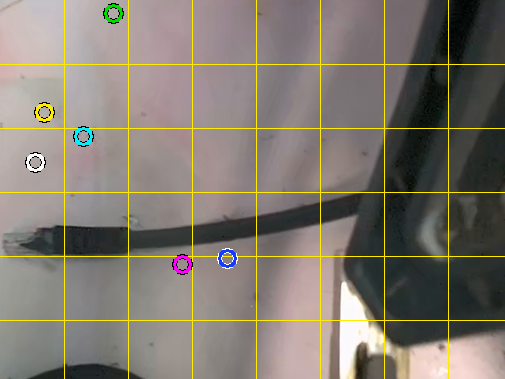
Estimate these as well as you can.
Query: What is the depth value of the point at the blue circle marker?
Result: 182 millimetres from the camera.
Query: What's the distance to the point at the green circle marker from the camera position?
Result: Somewhere near 224 millimetres.
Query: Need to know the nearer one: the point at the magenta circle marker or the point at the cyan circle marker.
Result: The point at the magenta circle marker is the nearer one.
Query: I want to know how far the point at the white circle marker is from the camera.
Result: It's 223 millimetres away.
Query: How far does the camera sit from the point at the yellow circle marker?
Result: 227 millimetres or so.
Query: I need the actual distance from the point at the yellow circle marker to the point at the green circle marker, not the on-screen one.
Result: Around 44 millimetres.
